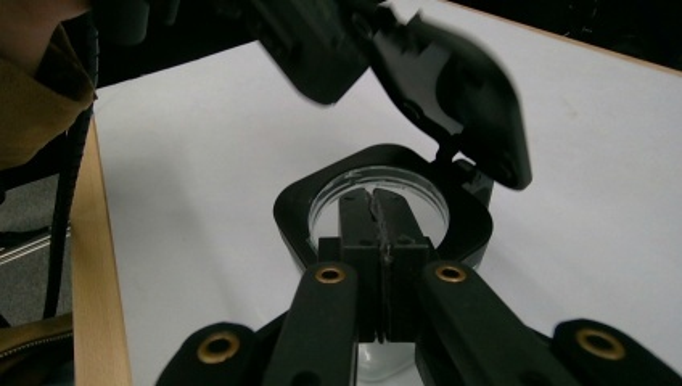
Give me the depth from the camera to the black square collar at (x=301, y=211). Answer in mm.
140mm

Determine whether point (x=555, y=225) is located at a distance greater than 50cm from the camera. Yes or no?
No

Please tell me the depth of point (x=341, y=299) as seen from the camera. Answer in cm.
6.2cm

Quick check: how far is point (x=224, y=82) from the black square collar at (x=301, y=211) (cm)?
32.0cm

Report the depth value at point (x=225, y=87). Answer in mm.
396mm

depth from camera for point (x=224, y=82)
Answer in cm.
40.4cm

